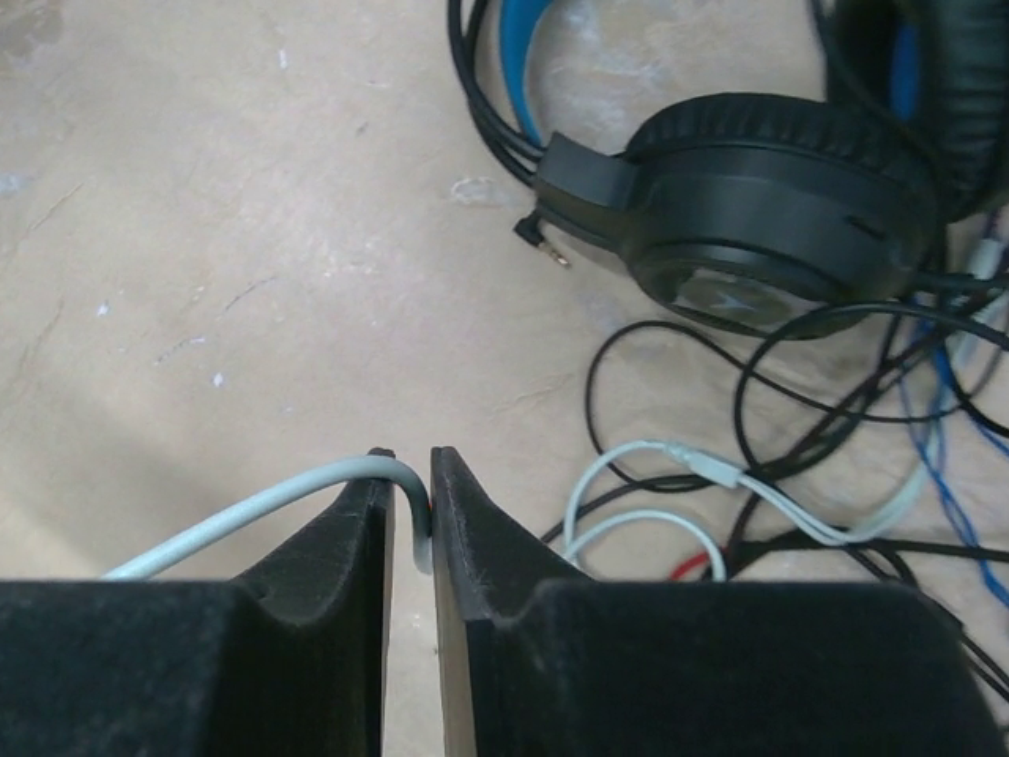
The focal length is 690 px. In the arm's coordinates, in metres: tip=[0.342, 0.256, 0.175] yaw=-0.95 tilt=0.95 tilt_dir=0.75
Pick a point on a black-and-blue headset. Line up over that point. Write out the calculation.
Black-and-blue headset: pixel (748, 207)
Going straight down, the gripper lands at: (483, 438)
Error right in the picture ≈ 0.089 m
Error up in the picture ≈ 0.071 m
Picture right, in the arm's axes = (cos(yaw), sin(yaw)) = (cos(-0.95), sin(-0.95)) = (0.582, -0.813)
Picture up, in the arm's axes = (-sin(yaw), cos(yaw)) = (0.813, 0.582)
Move = error right · picture right + error up · picture up = 0.089 · (0.582, -0.813) + 0.071 · (0.813, 0.582) = (0.110, -0.031) m
Goal = tip + move = (0.342, 0.256) + (0.110, -0.031) = (0.452, 0.225) m
Length of the move = √(0.110² + (-0.031)²) = 0.114 m
Lined up to begin with (within 0.02 m)? 0.114 ≥ 0.02, so no
